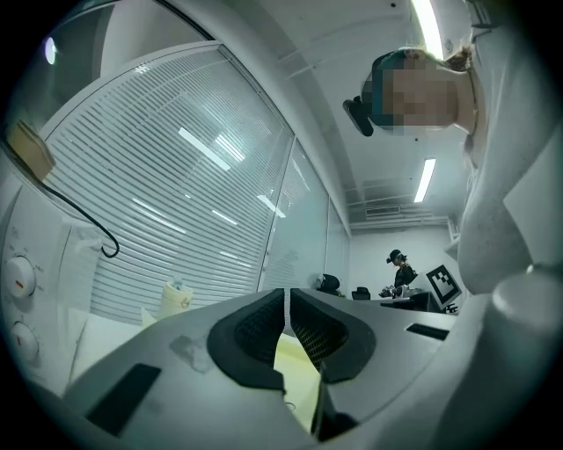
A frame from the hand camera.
Operator: Is distance camera to the spot at pixel column 254, row 141 smaller than 20 in?
A. Yes
B. No
Robot: B
Operator: Any idea how far the spot at pixel column 367, row 252 is from the spot at pixel column 299, row 275?
A. 198.5 in
B. 44.3 in
C. 73.0 in
D. 120.4 in
Robot: D
Operator: How far is the spot at pixel column 361, row 153 from the spot at pixel column 223, row 115?
A. 210.2 in
B. 97.4 in
Robot: B
Operator: Depth to the spot at pixel column 361, row 153, please.
A. 38.9 in
B. 83.3 in
Robot: B
Operator: Depth to the spot at pixel column 299, row 275, please.
A. 69.1 in
B. 113.7 in
C. 42.0 in
D. 187.0 in
Robot: C
Operator: In terms of distance to the camera, which is greater: the spot at pixel column 278, row 133 or the spot at pixel column 223, row 115?
A. the spot at pixel column 278, row 133
B. the spot at pixel column 223, row 115
Robot: A
Operator: The spot at pixel column 367, row 252 is how far from the camera?
A. 220.5 in
B. 73.3 in
C. 42.3 in
D. 127.1 in
Robot: D
